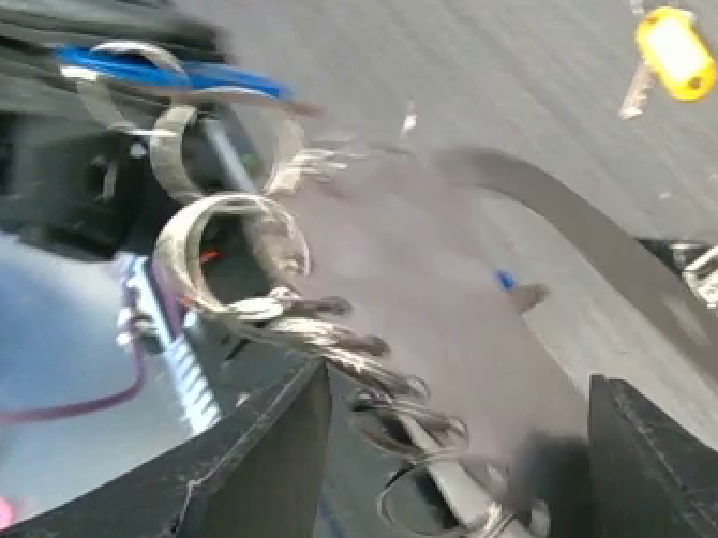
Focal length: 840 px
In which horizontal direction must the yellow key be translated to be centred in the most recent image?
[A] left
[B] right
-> [A] left
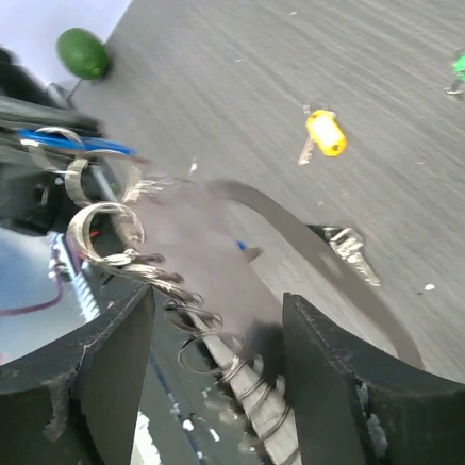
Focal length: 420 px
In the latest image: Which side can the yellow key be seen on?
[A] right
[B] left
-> [A] right
